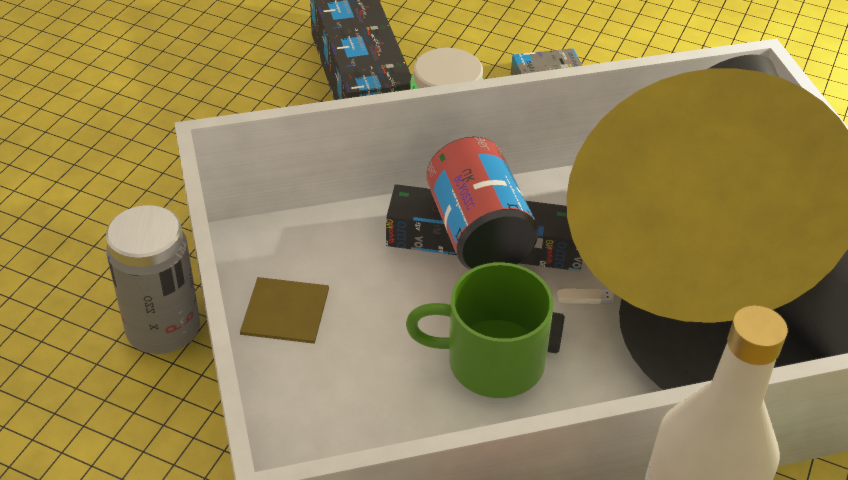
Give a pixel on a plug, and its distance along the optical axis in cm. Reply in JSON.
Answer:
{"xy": [585, 296], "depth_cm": 106.5}

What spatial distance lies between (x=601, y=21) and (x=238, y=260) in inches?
22.23

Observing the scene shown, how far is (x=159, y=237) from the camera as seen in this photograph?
942 mm

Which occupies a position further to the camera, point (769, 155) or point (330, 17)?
point (330, 17)

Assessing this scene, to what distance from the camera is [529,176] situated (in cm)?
119.1

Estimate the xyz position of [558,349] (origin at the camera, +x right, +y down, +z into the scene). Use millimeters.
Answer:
(118, 96, 1019)

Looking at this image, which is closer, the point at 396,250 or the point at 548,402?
the point at 548,402

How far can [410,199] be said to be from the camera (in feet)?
3.615

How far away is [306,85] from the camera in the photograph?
1.293 metres

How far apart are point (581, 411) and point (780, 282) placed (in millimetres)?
223

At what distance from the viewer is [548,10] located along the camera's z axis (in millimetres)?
1409

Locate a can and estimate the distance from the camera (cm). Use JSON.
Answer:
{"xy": [481, 203], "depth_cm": 99.1}

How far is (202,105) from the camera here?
1263 mm

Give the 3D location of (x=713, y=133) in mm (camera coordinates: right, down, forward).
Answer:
(257, -94, 1033)

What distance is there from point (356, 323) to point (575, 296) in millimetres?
201

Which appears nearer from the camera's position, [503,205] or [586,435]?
[586,435]

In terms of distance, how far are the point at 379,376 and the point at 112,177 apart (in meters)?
0.373

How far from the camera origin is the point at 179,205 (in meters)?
1.151

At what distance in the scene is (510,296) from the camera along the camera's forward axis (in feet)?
3.285
